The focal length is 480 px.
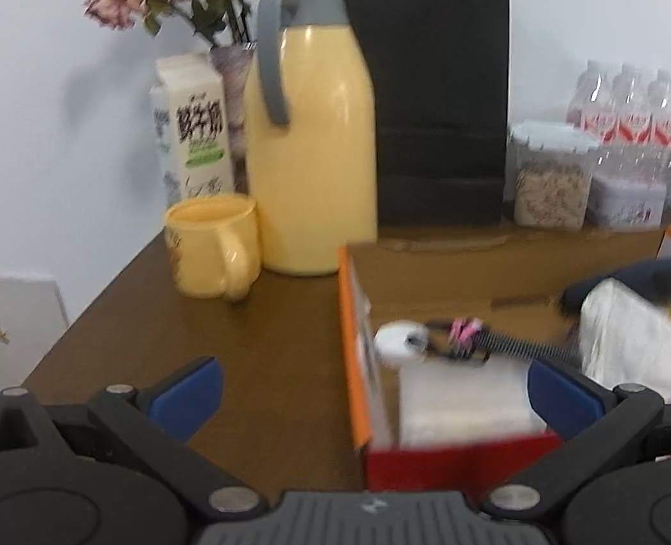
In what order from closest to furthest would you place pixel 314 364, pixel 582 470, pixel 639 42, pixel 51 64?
1. pixel 582 470
2. pixel 314 364
3. pixel 639 42
4. pixel 51 64

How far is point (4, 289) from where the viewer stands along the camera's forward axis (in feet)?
2.890

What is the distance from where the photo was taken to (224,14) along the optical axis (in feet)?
1.703

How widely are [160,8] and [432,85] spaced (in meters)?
0.344

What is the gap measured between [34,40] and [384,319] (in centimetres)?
76.9

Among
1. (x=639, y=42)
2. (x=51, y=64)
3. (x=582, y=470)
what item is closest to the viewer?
(x=582, y=470)

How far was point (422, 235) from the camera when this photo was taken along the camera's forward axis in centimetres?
58.7

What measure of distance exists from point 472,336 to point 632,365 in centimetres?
11.0

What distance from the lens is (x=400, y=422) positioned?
256mm

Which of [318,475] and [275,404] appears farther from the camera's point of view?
[275,404]

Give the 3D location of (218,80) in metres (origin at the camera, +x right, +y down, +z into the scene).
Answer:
(-0.143, -0.226, 0.529)

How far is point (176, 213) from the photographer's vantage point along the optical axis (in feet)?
1.579

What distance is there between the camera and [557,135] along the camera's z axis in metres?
0.543

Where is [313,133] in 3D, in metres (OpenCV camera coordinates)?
(-0.022, -0.131, 0.439)

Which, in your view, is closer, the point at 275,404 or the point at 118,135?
the point at 275,404

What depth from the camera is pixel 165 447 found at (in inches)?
2.98

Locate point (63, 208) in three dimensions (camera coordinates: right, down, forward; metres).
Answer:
(-0.511, -0.109, 0.787)

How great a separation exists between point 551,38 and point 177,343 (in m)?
0.631

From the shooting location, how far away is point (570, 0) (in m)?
0.556

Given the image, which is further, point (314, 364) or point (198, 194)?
point (198, 194)

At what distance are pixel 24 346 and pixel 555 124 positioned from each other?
3.806ft

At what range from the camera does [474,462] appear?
196mm

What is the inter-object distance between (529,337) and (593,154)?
298mm
